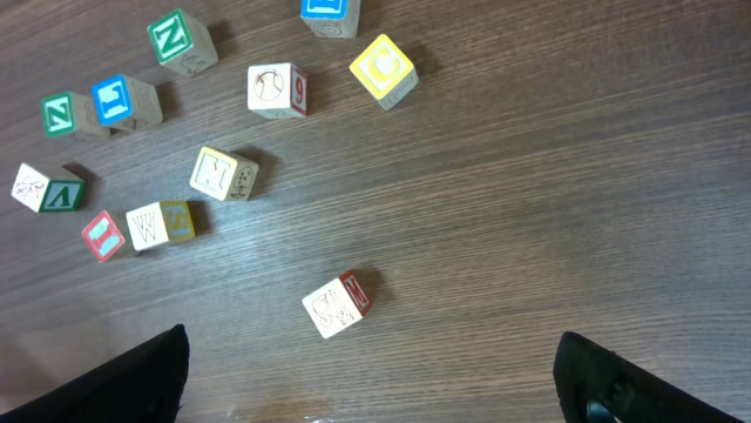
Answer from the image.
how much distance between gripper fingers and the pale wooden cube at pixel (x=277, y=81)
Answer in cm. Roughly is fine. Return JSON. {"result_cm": 20}
